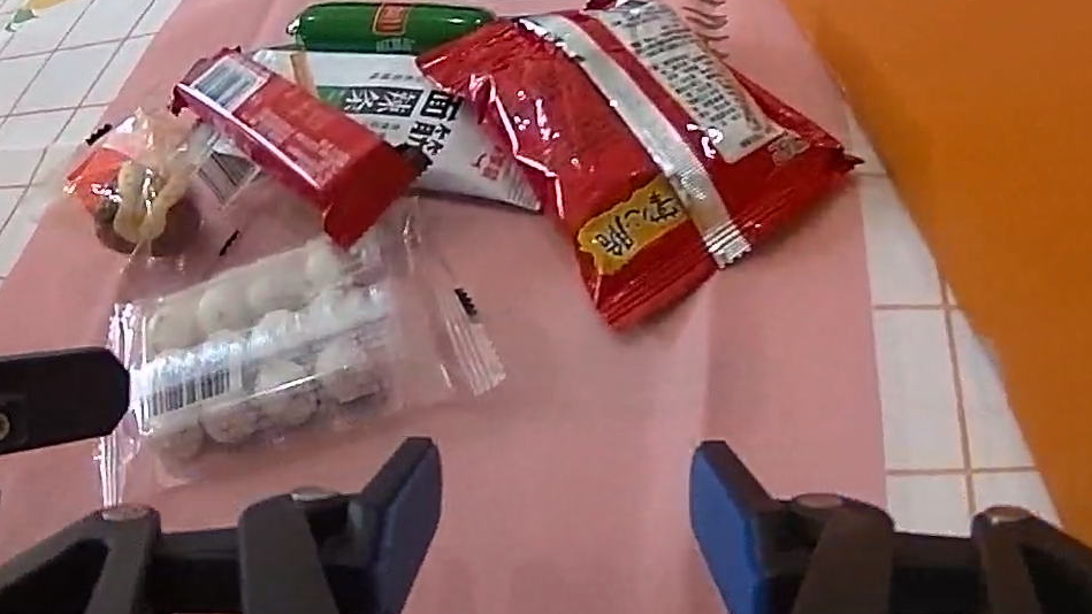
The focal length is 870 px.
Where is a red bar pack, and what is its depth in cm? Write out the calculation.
Location: (292, 143)
Endpoints: (264, 168), (322, 101)
Size in pixels = √((322 − 264)² + (168 − 101)²) = 89 px
Physical size ≈ 2.7 cm
Depth = focal length × physical size ÷ size in pixels = 870 × 2.7 ÷ 89 = 26.4 cm
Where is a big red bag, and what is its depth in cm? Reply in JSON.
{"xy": [638, 148], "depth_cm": 23.4}
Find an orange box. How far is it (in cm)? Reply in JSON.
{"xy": [1017, 125], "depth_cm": 16.8}
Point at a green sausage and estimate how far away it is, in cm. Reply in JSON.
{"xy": [390, 24], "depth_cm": 29.7}
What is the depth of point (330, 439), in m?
0.21
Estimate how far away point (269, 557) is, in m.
0.08
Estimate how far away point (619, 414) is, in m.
0.21
